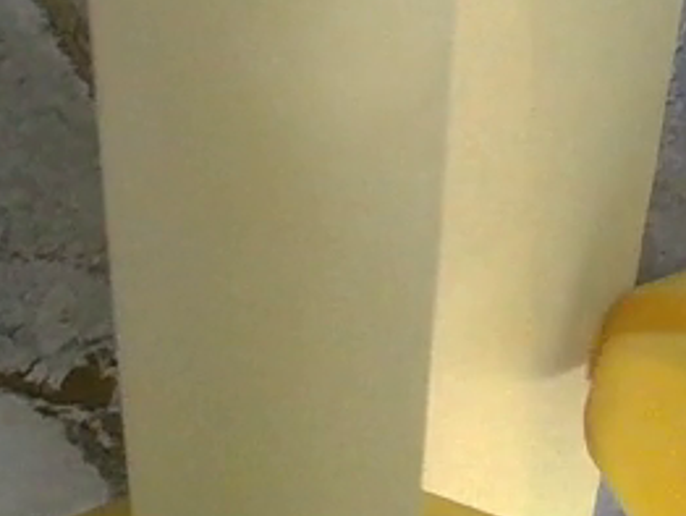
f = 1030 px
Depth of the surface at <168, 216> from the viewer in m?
Approximately 0.045 m

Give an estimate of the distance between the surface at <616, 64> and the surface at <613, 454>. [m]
Approximately 0.045 m

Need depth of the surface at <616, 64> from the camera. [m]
Approximately 0.117 m

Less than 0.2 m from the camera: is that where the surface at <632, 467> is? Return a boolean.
True

